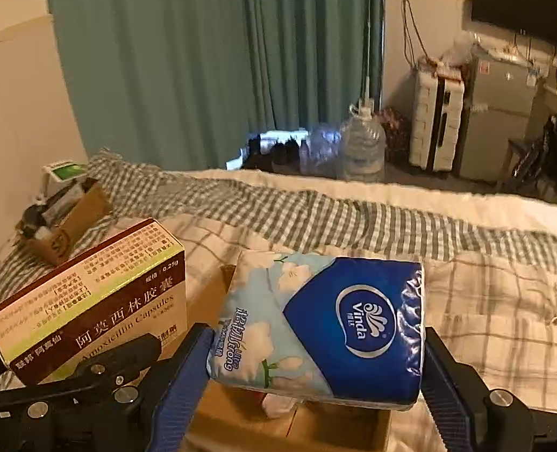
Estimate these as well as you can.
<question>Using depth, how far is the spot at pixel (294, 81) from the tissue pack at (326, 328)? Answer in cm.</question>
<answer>around 242.8 cm</answer>
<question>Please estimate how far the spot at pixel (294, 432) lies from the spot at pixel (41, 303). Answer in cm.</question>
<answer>around 29.6 cm</answer>
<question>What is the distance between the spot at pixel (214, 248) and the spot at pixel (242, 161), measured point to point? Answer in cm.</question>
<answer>around 170.3 cm</answer>
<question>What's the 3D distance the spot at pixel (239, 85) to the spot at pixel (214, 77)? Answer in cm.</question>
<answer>around 36.1 cm</answer>
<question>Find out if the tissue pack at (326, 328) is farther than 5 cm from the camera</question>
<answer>yes</answer>
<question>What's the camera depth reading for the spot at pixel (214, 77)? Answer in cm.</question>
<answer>around 178.7 cm</answer>
